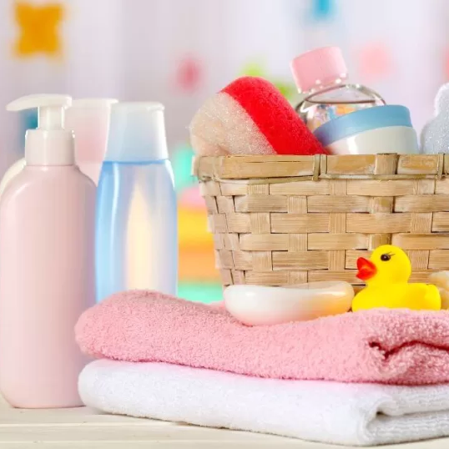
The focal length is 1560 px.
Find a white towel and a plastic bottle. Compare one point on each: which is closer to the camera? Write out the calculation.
White towel: pixel (369, 402), depth ≈ 80.8 cm
Plastic bottle: pixel (44, 264), depth ≈ 99.0 cm
Comparison: 80.8 < 99.0
Answer: white towel
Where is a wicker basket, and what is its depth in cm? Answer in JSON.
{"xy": [363, 213], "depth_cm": 99.4}
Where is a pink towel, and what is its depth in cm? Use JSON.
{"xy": [362, 338], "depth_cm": 81.6}
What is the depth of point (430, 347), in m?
0.836
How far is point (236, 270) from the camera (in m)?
1.032
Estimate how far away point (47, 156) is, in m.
0.997
